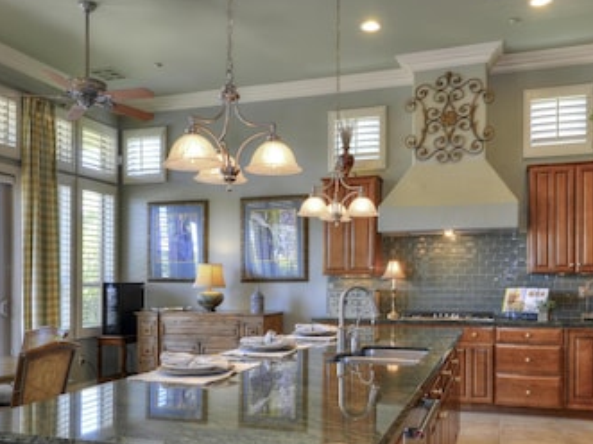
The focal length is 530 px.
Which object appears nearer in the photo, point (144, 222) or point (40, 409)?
point (40, 409)

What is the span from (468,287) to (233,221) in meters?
2.93

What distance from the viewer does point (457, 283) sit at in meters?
5.75

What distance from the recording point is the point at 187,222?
272 inches

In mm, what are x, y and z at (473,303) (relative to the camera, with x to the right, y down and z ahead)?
(1951, 902, 5676)

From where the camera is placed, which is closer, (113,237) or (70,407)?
(70,407)

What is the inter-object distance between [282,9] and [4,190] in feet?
11.1

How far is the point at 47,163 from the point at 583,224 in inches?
217

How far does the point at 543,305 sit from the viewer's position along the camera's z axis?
16.9 feet

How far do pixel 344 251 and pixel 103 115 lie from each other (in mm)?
3547

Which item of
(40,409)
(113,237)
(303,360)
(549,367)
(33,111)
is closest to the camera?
(40,409)

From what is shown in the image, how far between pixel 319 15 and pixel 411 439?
156 inches

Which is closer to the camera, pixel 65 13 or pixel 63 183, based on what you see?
pixel 65 13

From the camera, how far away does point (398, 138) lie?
6.05 metres

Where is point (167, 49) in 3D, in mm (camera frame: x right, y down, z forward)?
(-1256, -1679, 5535)

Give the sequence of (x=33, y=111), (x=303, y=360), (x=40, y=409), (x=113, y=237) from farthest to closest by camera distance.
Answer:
1. (x=113, y=237)
2. (x=33, y=111)
3. (x=303, y=360)
4. (x=40, y=409)

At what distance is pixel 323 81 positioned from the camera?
251 inches

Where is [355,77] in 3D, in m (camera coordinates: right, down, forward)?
(0.69, -1.61, 6.21)

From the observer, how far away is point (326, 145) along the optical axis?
6344 millimetres

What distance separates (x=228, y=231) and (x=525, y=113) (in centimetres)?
367

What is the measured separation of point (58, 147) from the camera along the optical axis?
6232 mm

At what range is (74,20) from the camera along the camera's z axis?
16.3ft

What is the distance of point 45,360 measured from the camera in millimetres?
3042
